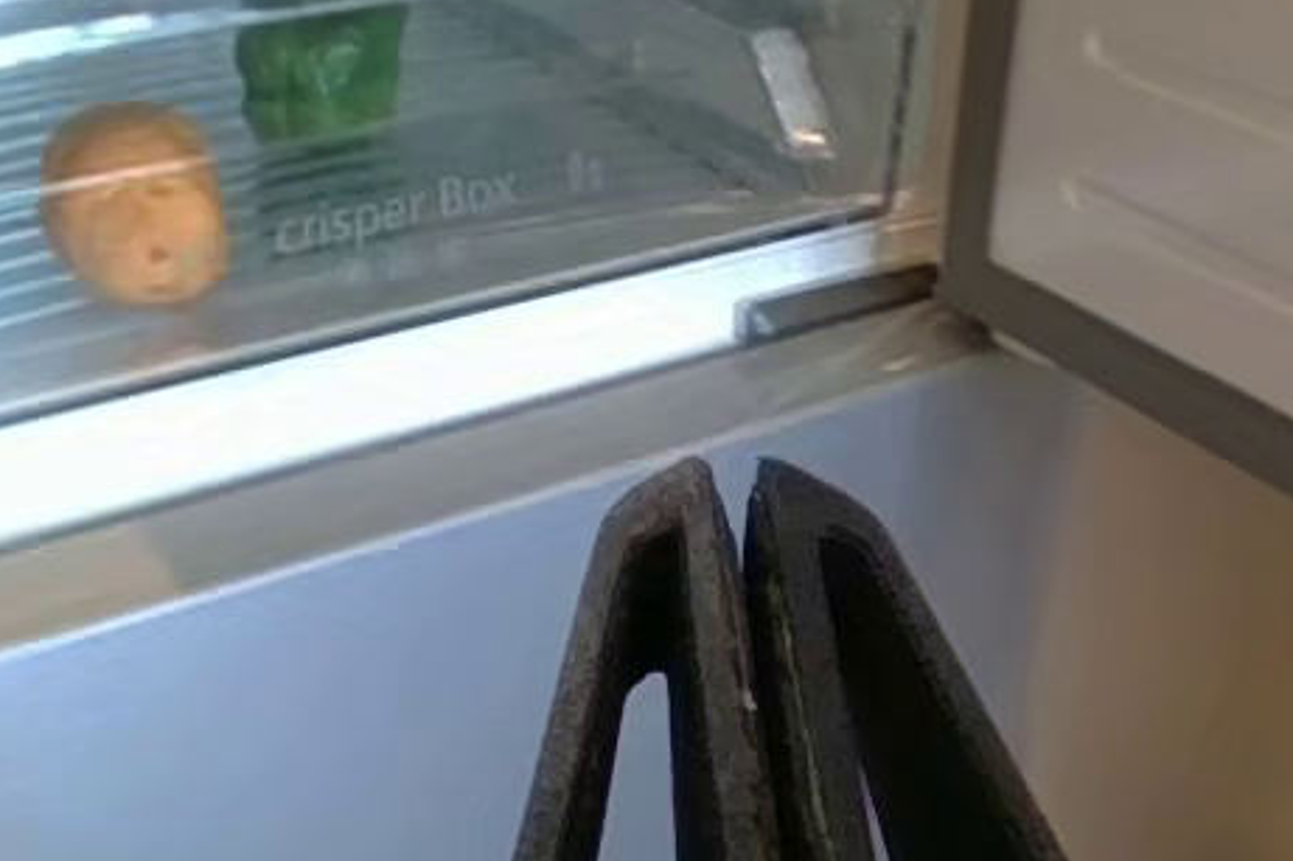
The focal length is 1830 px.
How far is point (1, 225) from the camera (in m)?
0.606
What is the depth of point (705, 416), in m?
0.721
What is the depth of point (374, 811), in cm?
70.6
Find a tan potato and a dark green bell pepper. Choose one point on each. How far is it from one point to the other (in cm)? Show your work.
Tan potato: at (136, 211), depth ≈ 62.2 cm
Dark green bell pepper: at (321, 63), depth ≈ 63.9 cm
Offset in the image plane ≈ 8.2 cm
Depth offset = 63.9 - 62.2 = 1.7 cm
Straight-line distance = sqrt(offset in the image plane^2 + depth offset^2) = sqrt(8.2^2 + 1.7^2) = 8.4 cm
